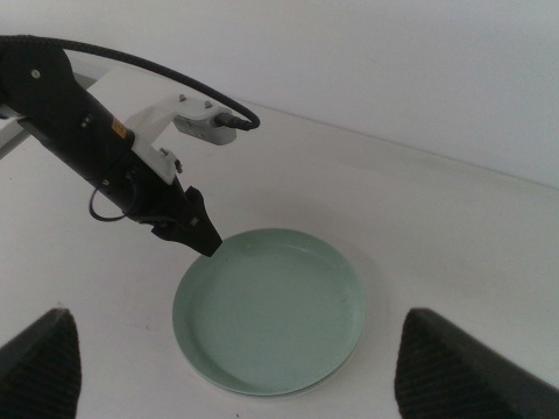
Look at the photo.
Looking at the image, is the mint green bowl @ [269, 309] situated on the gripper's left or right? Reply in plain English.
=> Aligning the TCP with the mint green bowl @ [269, 309] requires a shift to the right.
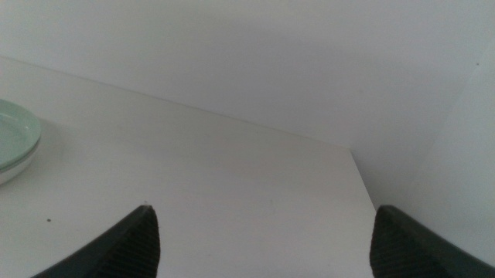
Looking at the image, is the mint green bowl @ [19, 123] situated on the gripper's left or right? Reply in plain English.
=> Aligning the TCP with the mint green bowl @ [19, 123] requires a shift to the left.
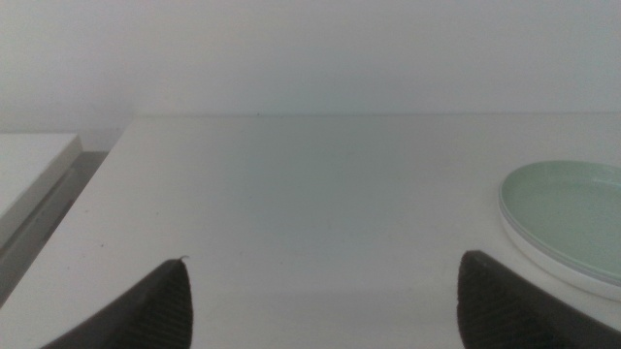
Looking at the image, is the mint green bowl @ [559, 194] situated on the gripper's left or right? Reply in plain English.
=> Aligning the TCP with the mint green bowl @ [559, 194] requires a shift to the right.
